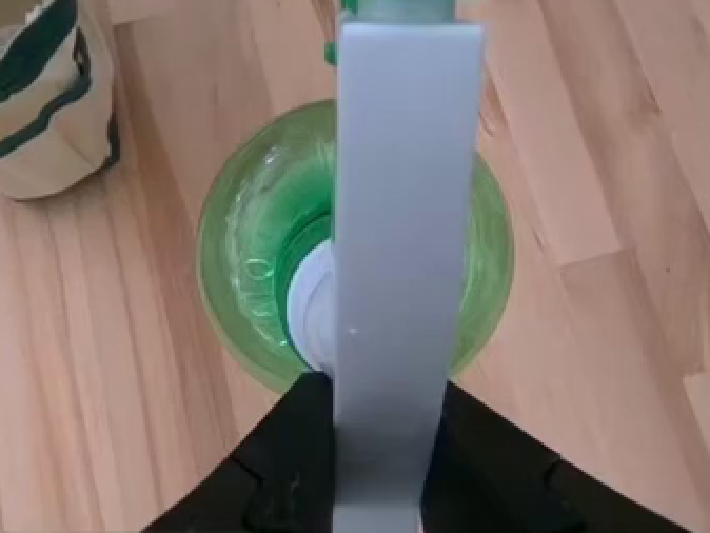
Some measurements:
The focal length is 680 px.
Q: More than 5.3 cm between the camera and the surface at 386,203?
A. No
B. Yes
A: B. Yes
